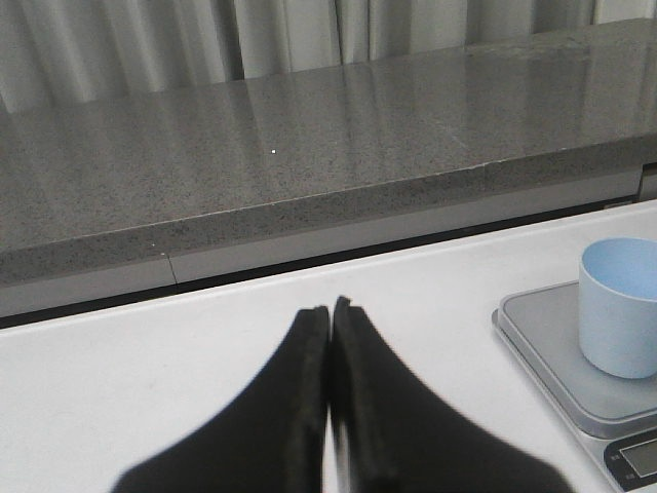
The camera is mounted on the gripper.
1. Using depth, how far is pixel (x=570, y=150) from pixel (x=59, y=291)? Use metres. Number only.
0.595
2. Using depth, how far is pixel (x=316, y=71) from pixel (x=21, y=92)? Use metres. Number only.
0.594
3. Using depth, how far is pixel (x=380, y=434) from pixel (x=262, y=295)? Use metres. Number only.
0.505
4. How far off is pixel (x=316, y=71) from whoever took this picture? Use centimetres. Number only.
107.4
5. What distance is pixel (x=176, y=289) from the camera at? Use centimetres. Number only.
58.3
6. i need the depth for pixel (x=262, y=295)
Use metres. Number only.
0.562
